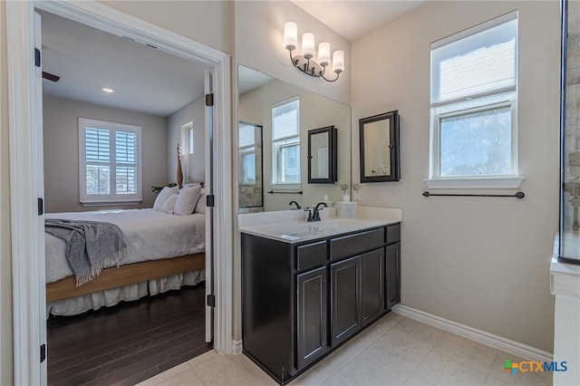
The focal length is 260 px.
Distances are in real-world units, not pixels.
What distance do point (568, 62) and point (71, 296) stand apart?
13.6ft

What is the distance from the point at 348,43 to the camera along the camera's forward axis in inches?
116

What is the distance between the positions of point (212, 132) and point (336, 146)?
1379mm

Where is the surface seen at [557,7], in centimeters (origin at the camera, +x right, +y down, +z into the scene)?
(181, -125, 176)

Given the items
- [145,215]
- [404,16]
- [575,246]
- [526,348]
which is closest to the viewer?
[575,246]

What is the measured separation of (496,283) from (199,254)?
2.98 metres

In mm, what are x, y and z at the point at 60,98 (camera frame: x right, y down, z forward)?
(-4096, -1688, 4641)

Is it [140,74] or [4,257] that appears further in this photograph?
[140,74]

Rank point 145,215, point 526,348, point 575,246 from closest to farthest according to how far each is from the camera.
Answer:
point 575,246 < point 526,348 < point 145,215

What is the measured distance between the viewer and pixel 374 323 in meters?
2.35

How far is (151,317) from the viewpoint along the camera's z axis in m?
2.46

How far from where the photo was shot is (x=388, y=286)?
2389 mm

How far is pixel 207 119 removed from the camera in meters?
2.02

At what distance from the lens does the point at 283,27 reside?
2.25 meters

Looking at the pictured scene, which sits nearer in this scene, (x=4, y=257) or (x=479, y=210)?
(x=4, y=257)

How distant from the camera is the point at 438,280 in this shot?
2.33 metres

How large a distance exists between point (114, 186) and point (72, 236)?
334 cm

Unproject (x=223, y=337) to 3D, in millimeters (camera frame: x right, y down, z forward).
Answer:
(-500, 1085, 1953)

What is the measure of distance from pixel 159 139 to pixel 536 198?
6.22m

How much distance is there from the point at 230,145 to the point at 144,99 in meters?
3.76

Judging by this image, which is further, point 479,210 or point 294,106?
point 294,106

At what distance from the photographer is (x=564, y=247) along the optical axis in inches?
44.3

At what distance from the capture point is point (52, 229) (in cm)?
239
